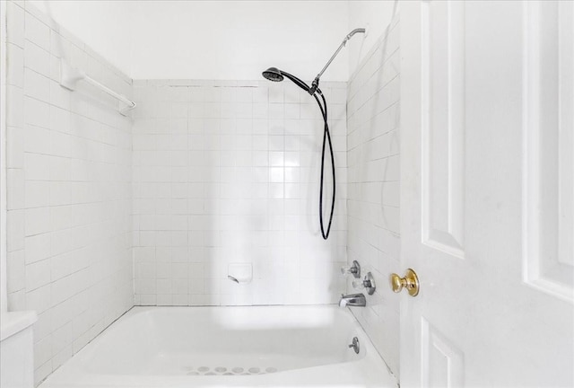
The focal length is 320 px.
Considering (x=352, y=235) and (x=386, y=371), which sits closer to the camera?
(x=386, y=371)

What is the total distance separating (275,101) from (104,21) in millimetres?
954

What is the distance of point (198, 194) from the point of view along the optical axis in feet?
6.22

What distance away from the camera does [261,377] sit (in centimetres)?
116

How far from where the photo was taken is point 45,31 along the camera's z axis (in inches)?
45.5

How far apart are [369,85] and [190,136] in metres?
1.06

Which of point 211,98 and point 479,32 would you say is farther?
point 211,98

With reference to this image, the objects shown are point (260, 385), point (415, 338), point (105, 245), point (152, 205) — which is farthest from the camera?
point (152, 205)

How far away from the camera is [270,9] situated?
1.91m

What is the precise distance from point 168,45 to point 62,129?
923 millimetres

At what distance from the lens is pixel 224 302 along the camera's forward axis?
1895mm

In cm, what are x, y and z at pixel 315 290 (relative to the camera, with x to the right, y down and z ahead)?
(17, 58, 192)

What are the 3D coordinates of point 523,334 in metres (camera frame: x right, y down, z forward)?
(0.32, 0.19, 0.43)

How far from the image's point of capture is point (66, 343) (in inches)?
49.9

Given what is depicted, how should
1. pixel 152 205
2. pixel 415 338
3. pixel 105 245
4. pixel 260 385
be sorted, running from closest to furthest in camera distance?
pixel 415 338 → pixel 260 385 → pixel 105 245 → pixel 152 205

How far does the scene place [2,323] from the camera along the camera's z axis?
0.85 m

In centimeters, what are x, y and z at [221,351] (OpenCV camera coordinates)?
(-38, 91, 184)

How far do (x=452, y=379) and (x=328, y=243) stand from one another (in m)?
1.32

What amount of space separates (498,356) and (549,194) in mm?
255

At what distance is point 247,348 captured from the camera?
1840mm

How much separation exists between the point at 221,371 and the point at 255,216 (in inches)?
34.3

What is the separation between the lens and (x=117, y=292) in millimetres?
1707

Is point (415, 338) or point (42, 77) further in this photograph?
point (42, 77)
